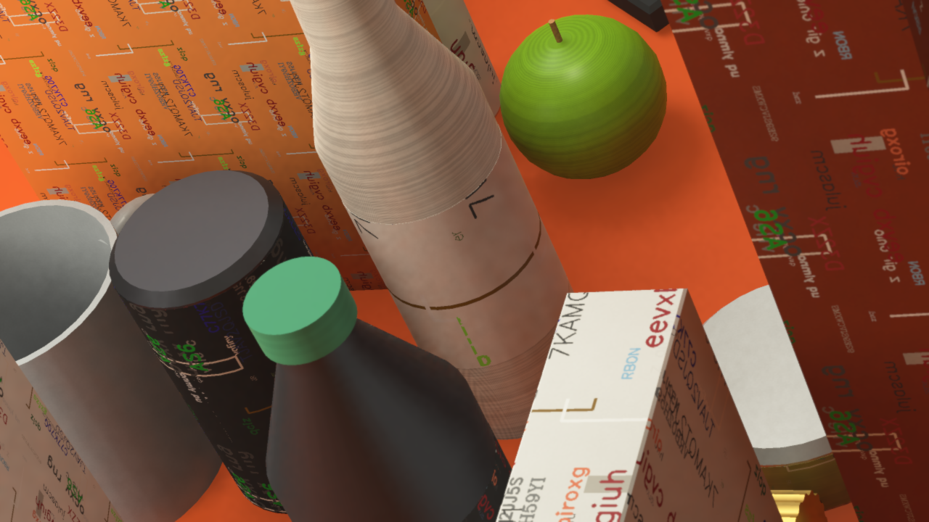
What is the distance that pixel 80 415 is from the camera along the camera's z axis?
95.3cm

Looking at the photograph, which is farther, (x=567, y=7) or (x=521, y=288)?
(x=567, y=7)

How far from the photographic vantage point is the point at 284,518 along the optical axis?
3.218 feet

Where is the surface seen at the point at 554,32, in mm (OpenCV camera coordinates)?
(34, -88, 1019)

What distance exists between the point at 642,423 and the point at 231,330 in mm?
240

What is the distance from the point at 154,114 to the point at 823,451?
0.296 metres

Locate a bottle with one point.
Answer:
[366, 412]

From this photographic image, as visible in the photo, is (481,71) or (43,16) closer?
(43,16)

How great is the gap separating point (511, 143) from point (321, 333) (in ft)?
1.165

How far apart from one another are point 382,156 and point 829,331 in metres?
0.216

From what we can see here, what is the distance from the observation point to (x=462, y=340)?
0.933m

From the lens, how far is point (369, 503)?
2.512 ft

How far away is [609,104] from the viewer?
3.320ft

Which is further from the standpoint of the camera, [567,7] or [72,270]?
[567,7]

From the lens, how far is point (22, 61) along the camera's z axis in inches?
39.50

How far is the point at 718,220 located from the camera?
3.323 ft

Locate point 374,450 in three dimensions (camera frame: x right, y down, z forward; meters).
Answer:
(-0.026, 0.055, 0.762)

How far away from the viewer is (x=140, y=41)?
0.978 meters
